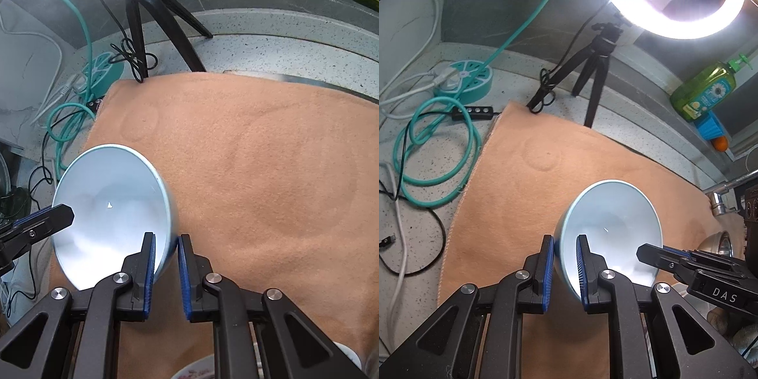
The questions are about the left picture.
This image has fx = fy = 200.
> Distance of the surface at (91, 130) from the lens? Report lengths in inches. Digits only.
9.6
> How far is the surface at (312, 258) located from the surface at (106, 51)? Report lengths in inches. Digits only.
20.4
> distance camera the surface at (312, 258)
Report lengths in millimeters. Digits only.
135
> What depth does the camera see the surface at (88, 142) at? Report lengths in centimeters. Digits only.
24.2
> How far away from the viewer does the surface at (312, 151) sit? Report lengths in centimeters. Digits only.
15.3
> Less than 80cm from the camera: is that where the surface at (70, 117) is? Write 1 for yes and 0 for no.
1
